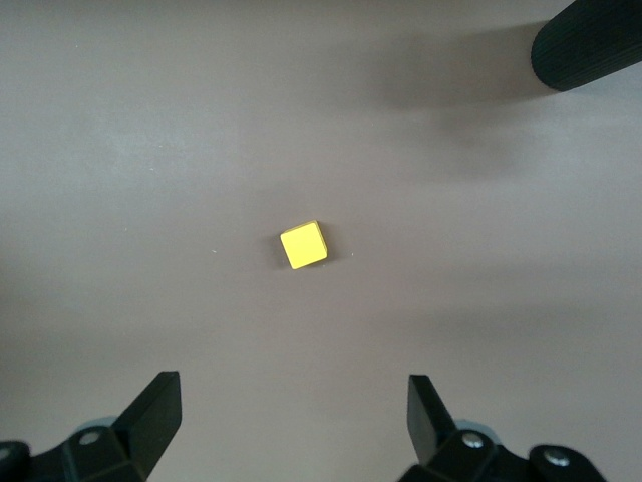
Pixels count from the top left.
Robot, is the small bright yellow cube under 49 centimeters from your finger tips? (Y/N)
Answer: Y
